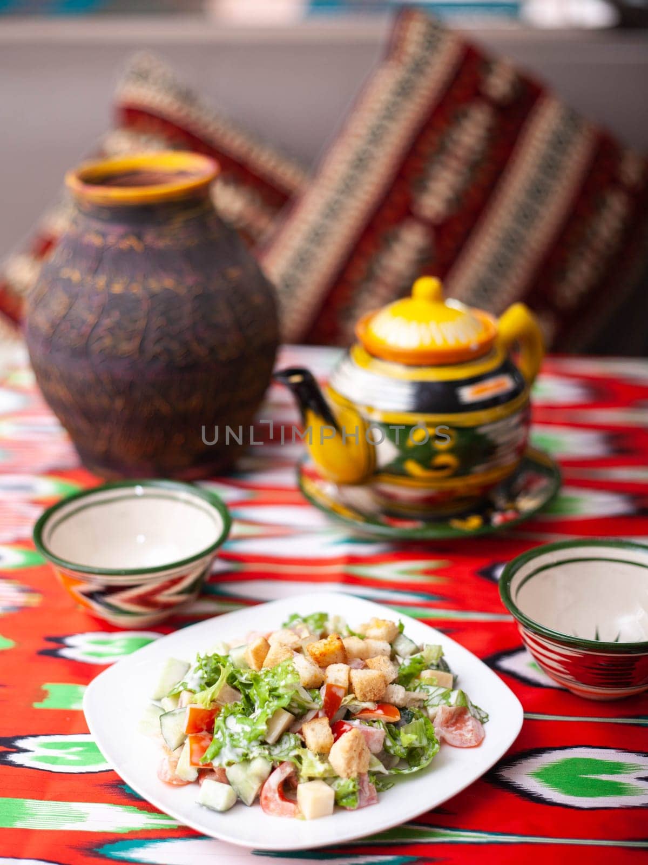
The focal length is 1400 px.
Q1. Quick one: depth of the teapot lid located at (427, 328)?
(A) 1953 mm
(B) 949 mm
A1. (B) 949 mm

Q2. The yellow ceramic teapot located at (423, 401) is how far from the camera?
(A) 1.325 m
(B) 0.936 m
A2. (B) 0.936 m

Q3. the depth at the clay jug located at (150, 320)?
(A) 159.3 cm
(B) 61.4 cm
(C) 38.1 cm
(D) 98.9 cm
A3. (D) 98.9 cm

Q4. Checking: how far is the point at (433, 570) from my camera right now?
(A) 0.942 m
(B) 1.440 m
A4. (A) 0.942 m

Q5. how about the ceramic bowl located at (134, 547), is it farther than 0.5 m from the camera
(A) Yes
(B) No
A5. (A) Yes

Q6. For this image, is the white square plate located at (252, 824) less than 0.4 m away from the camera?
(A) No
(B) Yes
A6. (A) No

